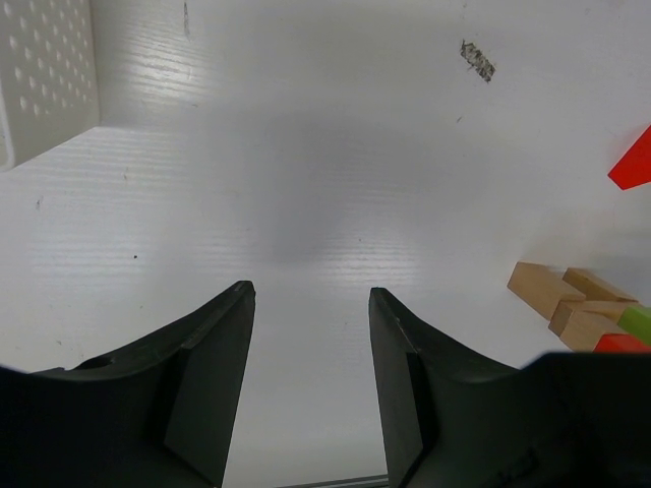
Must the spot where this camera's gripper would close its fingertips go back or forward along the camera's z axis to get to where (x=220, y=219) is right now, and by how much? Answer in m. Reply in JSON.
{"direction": "forward", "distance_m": 0.105}

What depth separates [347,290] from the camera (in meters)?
0.300

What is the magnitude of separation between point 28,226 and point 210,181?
0.350 ft

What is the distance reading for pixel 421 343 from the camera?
8.9cm

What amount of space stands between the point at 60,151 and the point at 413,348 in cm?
22.4

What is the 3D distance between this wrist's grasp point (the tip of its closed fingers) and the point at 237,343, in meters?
0.035

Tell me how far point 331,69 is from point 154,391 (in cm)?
21.2

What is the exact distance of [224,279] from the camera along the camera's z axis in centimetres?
27.3

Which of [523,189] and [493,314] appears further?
[493,314]

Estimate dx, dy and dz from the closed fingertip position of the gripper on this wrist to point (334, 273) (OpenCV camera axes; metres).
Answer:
(0.012, 0.002, 0.142)

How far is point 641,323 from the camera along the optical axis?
27.7 cm

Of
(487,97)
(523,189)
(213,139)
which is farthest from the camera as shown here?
(523,189)

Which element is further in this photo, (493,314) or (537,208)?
(493,314)

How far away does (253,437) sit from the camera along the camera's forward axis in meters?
0.341

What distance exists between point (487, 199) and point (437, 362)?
0.248 m

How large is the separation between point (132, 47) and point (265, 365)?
230mm

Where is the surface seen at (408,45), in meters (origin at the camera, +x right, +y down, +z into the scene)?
(0.050, -0.121, 0.237)

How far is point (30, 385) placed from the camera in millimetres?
43

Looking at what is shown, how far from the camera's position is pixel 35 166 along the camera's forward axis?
218 mm

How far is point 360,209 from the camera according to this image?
0.275m

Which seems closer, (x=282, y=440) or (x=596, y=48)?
(x=596, y=48)

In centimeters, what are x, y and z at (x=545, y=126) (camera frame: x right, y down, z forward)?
(15.6, -8.6, 28.1)

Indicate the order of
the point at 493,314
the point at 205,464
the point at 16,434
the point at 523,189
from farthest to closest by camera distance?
the point at 493,314 → the point at 523,189 → the point at 205,464 → the point at 16,434

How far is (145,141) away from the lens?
0.226 meters

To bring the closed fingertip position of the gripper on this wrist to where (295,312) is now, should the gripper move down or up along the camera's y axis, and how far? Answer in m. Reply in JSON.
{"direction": "down", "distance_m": 0.032}

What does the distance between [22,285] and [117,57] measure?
15.0 cm

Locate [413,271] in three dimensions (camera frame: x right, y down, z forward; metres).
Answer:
(0.067, 0.019, 0.307)
